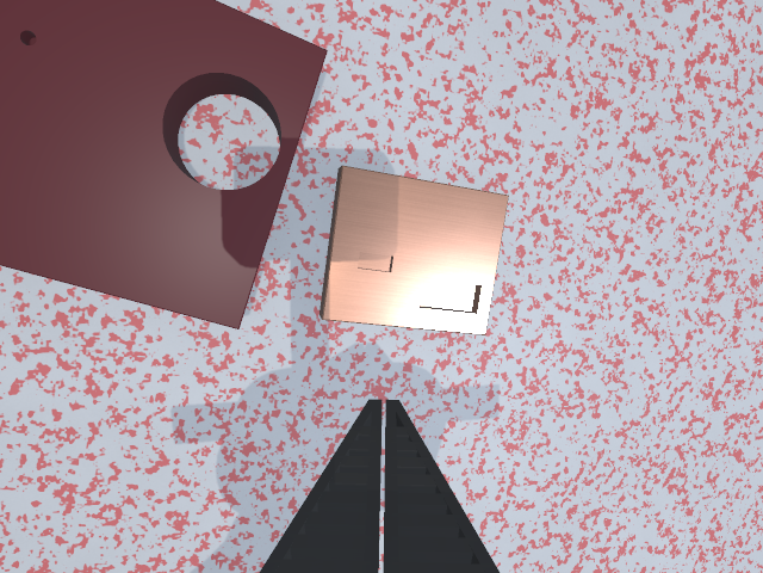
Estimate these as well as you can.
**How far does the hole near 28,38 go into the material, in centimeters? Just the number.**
0.5

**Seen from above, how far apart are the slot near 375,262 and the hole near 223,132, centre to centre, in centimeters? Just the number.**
7.0

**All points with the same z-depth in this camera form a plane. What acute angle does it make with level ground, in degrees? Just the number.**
15

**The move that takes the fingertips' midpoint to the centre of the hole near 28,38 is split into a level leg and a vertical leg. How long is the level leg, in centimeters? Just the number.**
14.8

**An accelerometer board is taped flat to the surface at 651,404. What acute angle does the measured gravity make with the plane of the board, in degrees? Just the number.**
90

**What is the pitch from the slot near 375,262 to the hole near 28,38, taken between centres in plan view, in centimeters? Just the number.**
12.7

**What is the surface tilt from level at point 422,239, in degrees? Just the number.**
0

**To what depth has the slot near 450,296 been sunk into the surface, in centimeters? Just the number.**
0.5

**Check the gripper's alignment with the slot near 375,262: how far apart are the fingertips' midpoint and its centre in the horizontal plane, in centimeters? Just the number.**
4.2

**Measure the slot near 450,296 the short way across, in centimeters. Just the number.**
1.2

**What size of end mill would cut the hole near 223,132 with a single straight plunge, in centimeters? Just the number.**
3.7

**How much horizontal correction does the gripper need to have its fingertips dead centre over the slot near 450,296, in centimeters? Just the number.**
4.9

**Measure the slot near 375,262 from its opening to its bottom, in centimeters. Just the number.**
0.4

